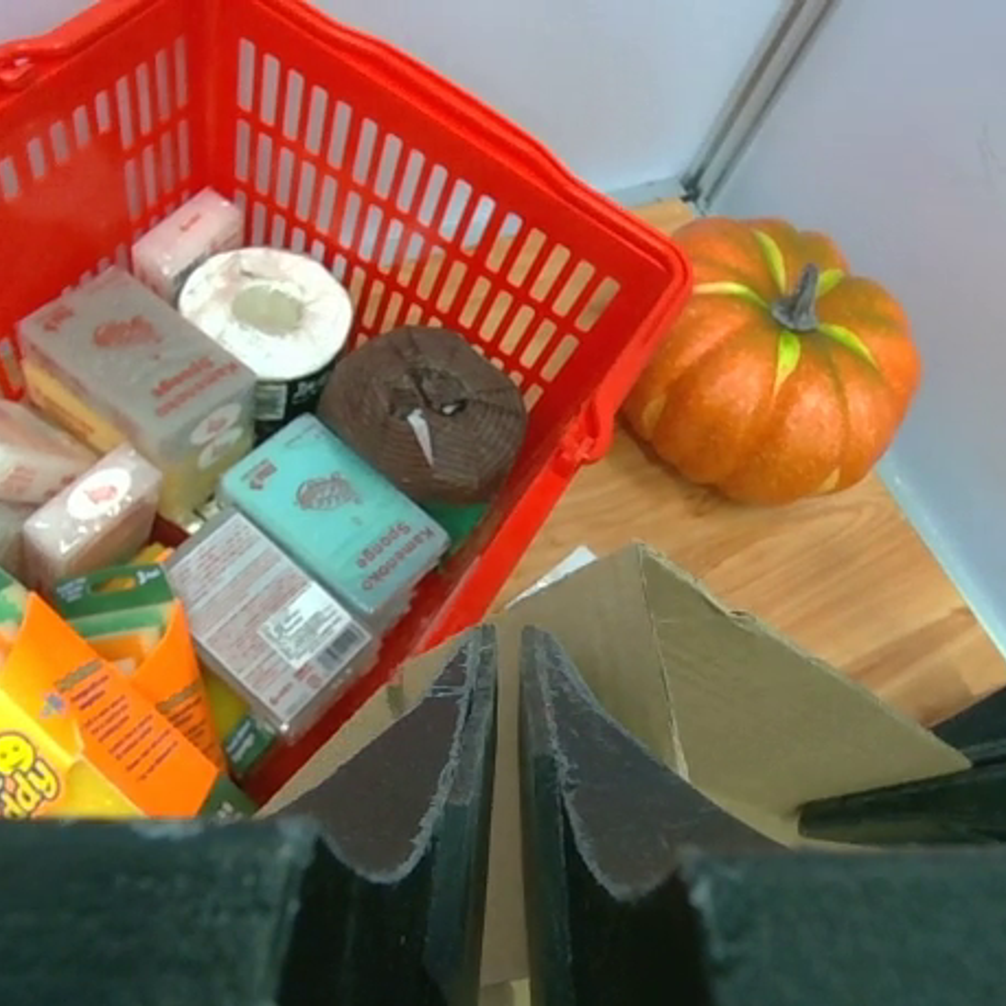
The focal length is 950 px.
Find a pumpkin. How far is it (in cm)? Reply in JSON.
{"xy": [768, 404], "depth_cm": 63.4}
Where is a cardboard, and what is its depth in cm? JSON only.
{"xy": [774, 733], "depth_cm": 20.2}
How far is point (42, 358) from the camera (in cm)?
49.5
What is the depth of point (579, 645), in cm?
15.0
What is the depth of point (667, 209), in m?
0.893
